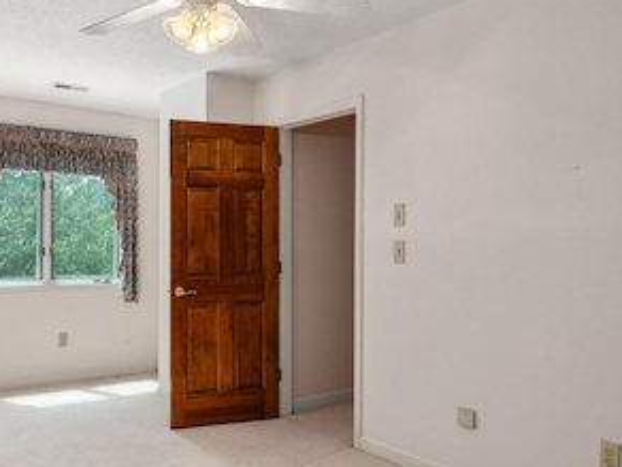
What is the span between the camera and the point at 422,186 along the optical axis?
342cm

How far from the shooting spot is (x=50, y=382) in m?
5.28

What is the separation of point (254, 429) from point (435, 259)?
168cm

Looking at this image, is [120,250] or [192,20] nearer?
[192,20]

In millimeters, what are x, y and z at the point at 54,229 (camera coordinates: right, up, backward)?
(-2351, 31, -5501)

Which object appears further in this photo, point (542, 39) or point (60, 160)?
point (60, 160)

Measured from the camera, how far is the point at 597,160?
2697mm

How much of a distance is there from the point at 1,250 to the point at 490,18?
4292 millimetres

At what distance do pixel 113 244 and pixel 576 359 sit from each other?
4.43 meters

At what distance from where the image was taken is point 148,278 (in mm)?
5903

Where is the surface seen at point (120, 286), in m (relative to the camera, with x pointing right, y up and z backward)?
(-1.84, -0.52, -5.80)

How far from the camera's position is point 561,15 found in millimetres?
2853

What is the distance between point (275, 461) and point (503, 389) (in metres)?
1.31

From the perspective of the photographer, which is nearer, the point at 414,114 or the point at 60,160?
the point at 414,114

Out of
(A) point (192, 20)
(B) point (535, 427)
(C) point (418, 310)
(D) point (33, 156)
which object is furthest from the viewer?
(D) point (33, 156)

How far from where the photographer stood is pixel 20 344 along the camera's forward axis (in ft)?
16.9

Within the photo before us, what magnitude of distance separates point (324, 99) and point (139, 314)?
119 inches

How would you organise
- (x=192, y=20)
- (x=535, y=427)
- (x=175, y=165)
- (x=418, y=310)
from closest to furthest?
(x=192, y=20) → (x=535, y=427) → (x=418, y=310) → (x=175, y=165)

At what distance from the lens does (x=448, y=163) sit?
3292mm

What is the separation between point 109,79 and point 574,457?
3.82 metres

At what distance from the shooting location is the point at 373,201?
12.1ft

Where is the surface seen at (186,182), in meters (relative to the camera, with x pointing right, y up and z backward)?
(-0.83, 0.33, -4.03)

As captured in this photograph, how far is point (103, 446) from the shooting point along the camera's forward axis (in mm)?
3553
